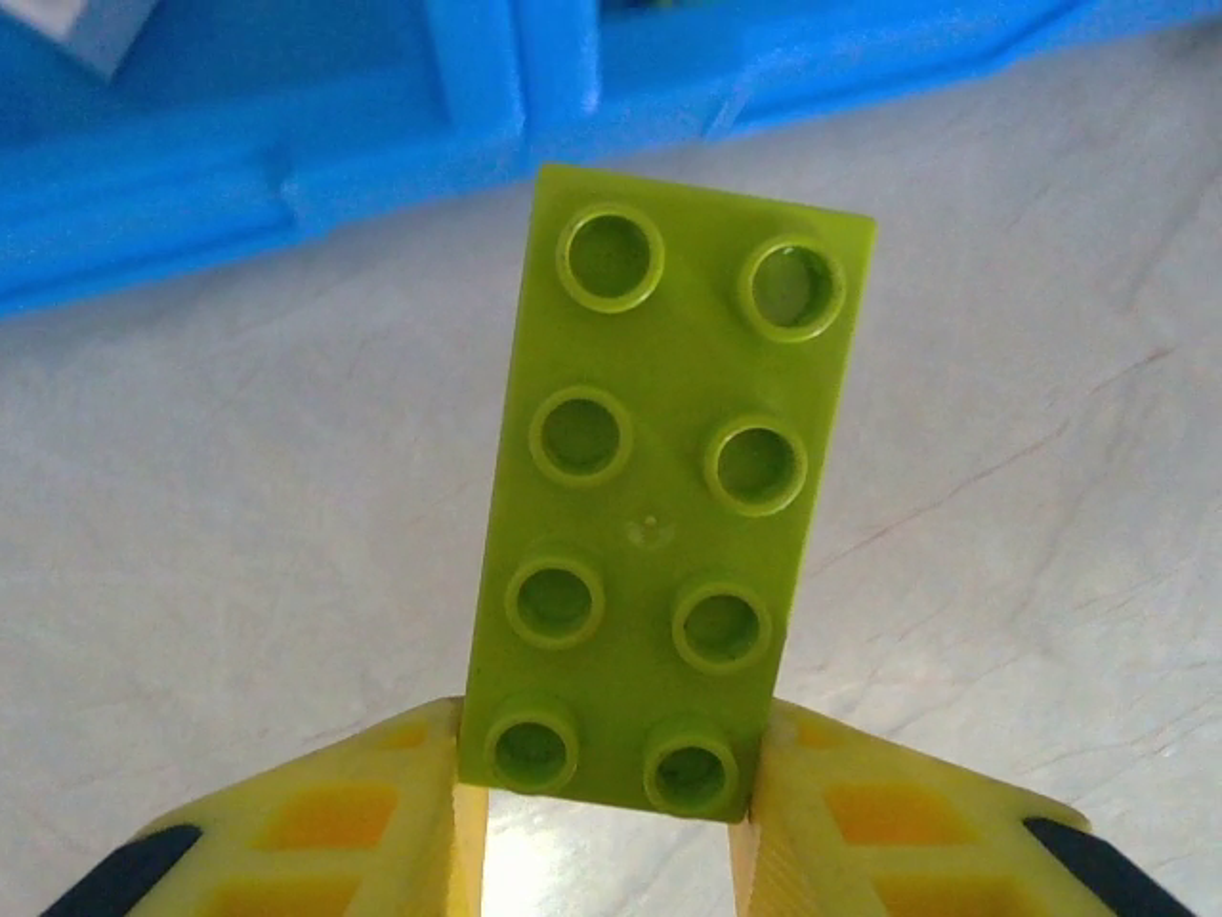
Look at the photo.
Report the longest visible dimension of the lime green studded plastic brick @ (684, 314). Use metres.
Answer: 0.066 m.
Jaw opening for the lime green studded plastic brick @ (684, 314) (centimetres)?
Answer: 3.3 cm.
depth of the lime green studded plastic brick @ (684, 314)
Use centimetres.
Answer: 7.4 cm.
